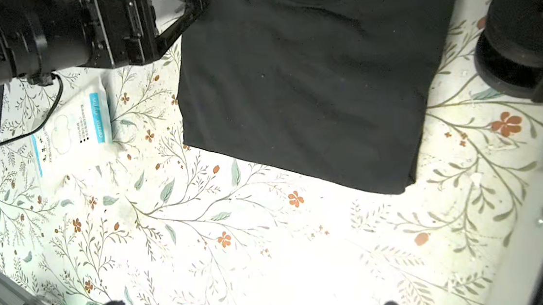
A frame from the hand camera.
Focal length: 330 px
To drag the white wipes packet at (72, 144) away from the centre of the photo, which way should it be pulled, left or right?
Left.
If the white wipes packet at (72, 144) swapped spots with whatever lies at the centre of the frame, would the white wipes packet at (72, 144) head left or right?
Right.
